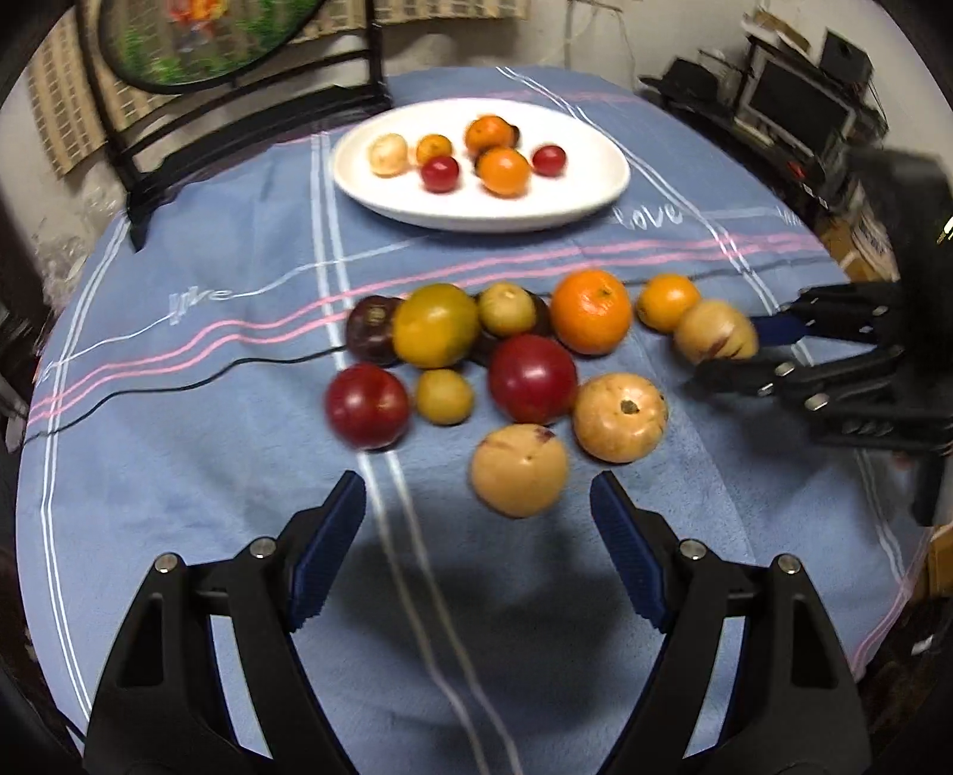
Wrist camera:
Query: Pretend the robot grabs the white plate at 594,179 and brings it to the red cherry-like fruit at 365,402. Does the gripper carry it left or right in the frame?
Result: left
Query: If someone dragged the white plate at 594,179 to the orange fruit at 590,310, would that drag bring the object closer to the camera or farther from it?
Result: closer
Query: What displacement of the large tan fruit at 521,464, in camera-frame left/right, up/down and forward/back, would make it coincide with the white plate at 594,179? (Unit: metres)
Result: right: 0.085 / up: 0.207 / forward: 0.134
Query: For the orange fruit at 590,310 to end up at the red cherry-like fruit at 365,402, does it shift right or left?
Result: left
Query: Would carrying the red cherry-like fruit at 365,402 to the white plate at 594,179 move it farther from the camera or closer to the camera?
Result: farther
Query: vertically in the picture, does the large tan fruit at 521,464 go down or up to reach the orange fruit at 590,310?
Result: up
